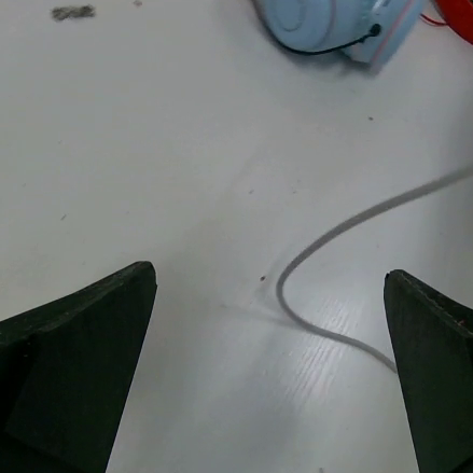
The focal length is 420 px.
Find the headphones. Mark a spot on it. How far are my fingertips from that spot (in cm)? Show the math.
Where the fingertips would meet: pixel (267, 277), depth ≈ 14.9 cm
Headphones: pixel (357, 11), depth ≈ 32.6 cm
Ahead = object depth − fingertip depth = 32.6 − 14.9 = 17.7 cm
Right of the fingertips ≈ 6.3 cm
Down from the fingertips ≈ -18.7 cm
Total distance = √(ahead² + right² + down²) = √(17.7² + 6.3² + (-18.7)²) = 26.5 cm
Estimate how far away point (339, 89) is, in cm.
38.1
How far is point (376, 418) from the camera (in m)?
0.274
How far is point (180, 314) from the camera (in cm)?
24.4
